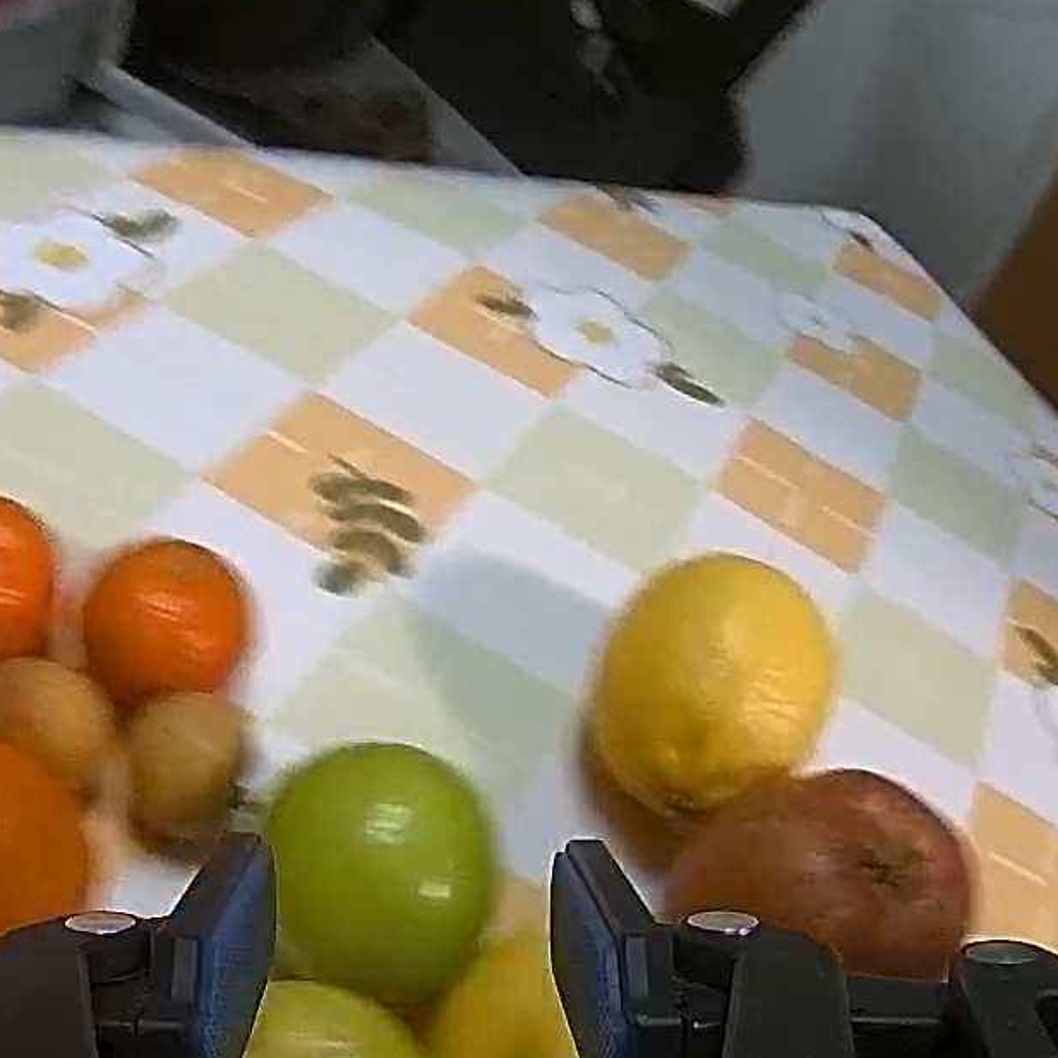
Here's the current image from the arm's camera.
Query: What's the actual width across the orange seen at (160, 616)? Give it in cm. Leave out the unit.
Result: 3.5
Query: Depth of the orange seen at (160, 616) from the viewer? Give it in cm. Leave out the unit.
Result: 25.3
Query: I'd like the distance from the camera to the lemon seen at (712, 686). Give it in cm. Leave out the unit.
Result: 26.4
